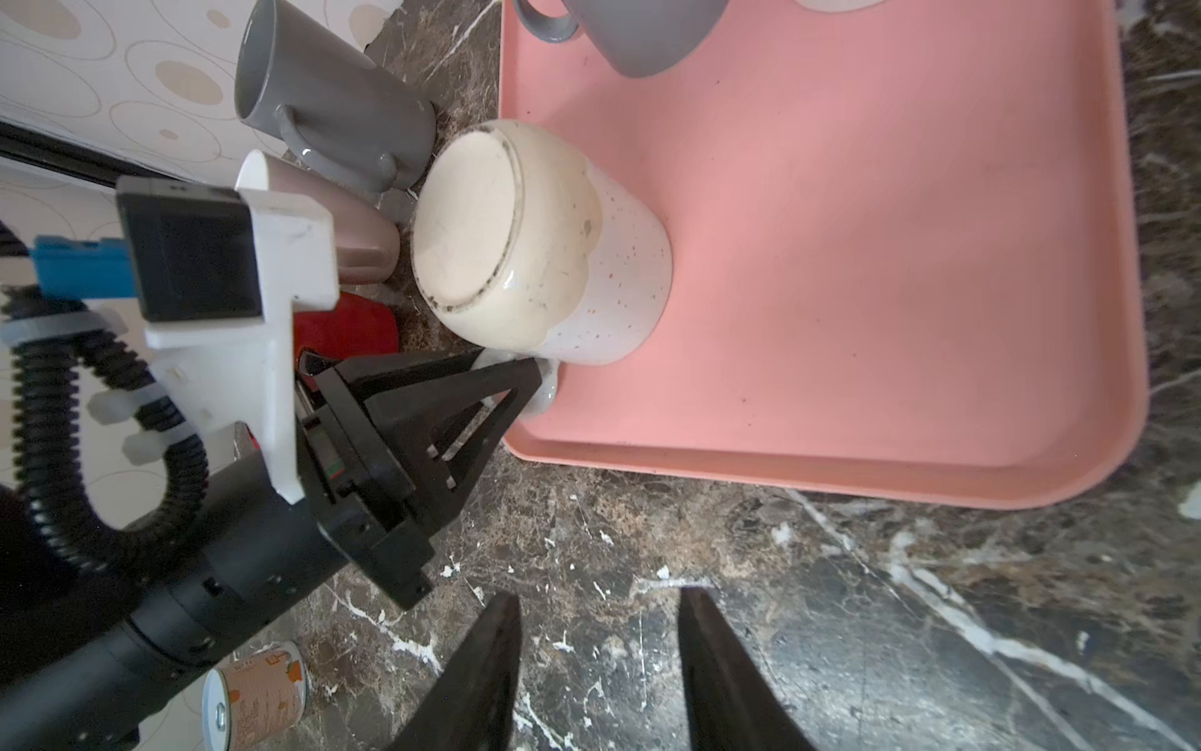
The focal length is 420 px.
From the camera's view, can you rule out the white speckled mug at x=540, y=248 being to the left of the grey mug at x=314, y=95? yes
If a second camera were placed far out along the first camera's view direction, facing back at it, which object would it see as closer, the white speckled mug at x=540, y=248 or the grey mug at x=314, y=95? the grey mug
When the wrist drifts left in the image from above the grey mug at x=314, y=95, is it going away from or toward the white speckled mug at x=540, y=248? away from
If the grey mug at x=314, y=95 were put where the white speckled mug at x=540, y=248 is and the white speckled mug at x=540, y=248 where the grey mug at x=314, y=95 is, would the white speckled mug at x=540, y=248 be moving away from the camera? yes
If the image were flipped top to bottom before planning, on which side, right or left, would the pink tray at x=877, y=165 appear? right
